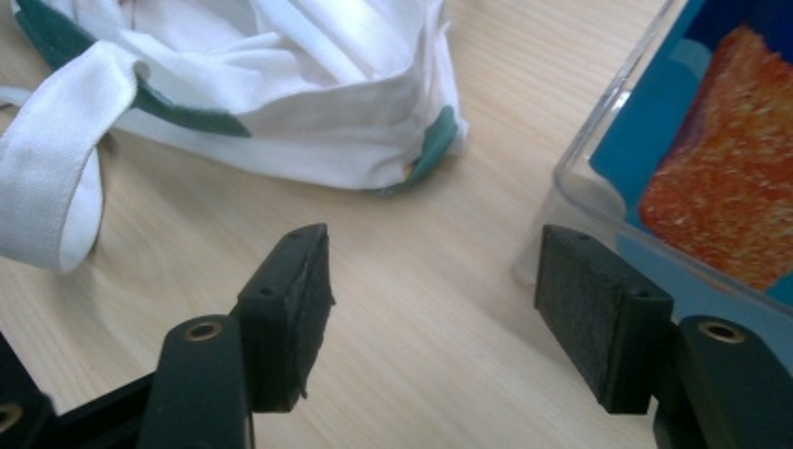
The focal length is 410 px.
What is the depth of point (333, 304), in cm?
19.6
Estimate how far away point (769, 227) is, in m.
0.132
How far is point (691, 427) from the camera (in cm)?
6.2
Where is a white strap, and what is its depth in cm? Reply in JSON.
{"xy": [51, 182], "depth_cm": 13.9}
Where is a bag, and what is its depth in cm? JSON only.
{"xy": [356, 94], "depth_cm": 15.8}
